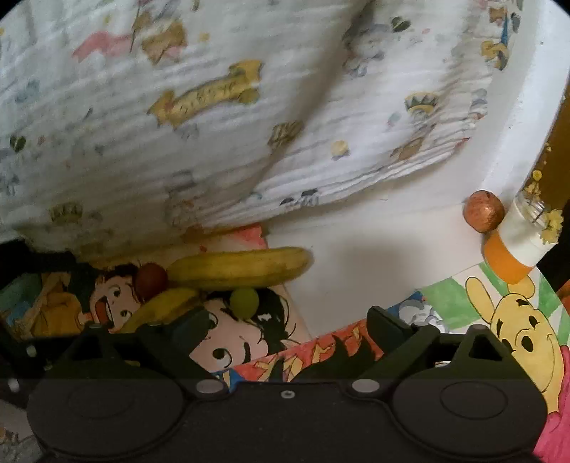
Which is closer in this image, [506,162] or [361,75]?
[361,75]

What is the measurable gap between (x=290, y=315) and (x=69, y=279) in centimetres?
23.1

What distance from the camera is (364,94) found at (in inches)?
7.05

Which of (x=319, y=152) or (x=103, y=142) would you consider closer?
(x=103, y=142)

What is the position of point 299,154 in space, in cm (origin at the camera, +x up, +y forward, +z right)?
(7.4, 20.7, 0.9)

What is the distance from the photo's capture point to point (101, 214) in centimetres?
16.9

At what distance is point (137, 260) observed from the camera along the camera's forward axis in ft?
0.77

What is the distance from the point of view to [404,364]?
0.06m

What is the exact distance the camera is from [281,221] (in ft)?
0.92

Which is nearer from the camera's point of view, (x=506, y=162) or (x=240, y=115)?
(x=240, y=115)

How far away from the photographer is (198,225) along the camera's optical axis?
0.734 feet

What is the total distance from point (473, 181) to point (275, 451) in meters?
0.45

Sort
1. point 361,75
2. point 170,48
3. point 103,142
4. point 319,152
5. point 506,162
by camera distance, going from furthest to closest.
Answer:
point 506,162
point 319,152
point 361,75
point 103,142
point 170,48

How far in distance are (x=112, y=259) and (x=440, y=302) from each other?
0.34 metres

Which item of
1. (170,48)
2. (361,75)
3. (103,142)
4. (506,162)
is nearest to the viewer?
(170,48)

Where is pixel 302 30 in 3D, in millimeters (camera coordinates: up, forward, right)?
(128, 120, 9)

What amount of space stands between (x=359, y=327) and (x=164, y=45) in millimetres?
253

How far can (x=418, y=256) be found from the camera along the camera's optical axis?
28.5 cm

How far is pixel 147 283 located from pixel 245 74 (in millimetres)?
179

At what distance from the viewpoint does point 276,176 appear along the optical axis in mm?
217

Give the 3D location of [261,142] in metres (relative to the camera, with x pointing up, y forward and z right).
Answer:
(0.072, 0.175, -0.018)

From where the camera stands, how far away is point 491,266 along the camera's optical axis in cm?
28.0

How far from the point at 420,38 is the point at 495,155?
0.922ft
